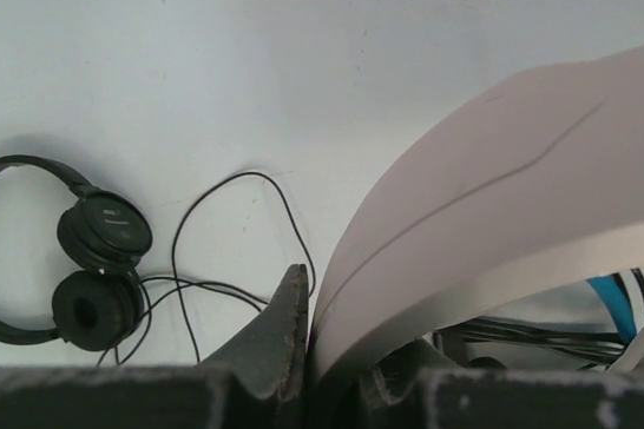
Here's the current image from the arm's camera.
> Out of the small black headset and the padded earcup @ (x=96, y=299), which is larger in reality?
small black headset
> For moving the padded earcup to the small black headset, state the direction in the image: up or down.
up
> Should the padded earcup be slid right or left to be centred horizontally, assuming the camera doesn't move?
right
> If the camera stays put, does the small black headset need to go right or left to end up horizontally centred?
right
